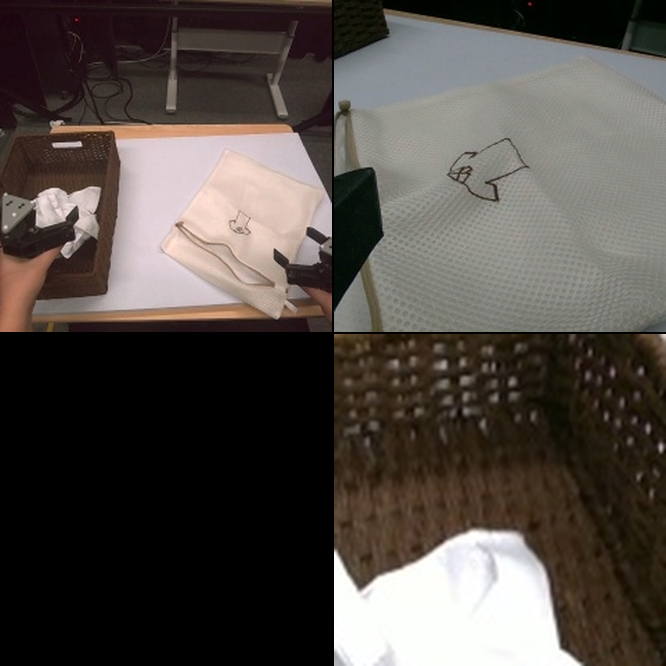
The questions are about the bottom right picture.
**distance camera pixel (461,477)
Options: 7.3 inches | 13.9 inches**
13.9 inches

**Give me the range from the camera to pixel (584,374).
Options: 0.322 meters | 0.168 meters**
0.322 meters

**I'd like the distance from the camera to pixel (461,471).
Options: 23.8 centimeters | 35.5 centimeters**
35.5 centimeters

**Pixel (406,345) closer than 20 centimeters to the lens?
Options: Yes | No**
No

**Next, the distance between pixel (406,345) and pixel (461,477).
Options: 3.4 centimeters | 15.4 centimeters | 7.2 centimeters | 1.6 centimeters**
7.2 centimeters

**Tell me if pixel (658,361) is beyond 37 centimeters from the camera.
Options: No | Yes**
No

